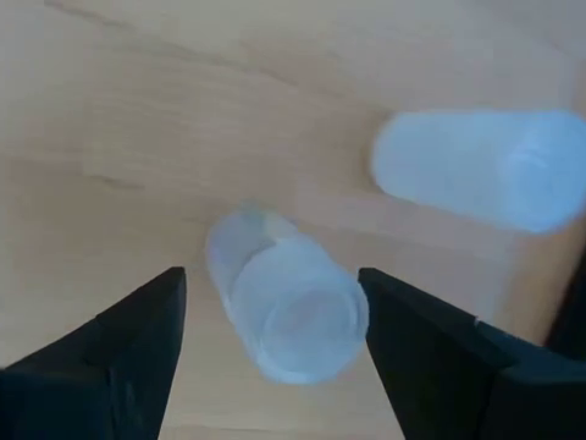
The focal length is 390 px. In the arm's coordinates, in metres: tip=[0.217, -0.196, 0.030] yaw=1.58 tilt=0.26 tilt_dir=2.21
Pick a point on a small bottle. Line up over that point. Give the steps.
Small bottle: pixel (305, 355)
Where the gripper would land: (279, 284)
Gap right in the picture: about 0.001 m
Gap up in the picture: about -0.010 m
Picture right, in the arm's axes = (cos(yaw), sin(yaw)) = (cos(1.58), sin(1.58)) = (-0.009, 1.000)
Picture up, in the arm's axes = (-sin(yaw), cos(yaw)) = (-1.000, -0.009)
Move = gap right * picture right + gap up * picture up = 0.001 * (-0.009, 1.000) + (-0.010) * (-1.000, -0.009) = (0.010, 0.001) m
Goal = tip + move = (0.217, -0.196) + (0.010, 0.001) = (0.227, -0.195) m
Length of the move = sqrt(0.010^2 + 0.001^2) = 0.010 m
Lined up to begin with (within 0.02 m)? 0.010 < 0.02, so yes
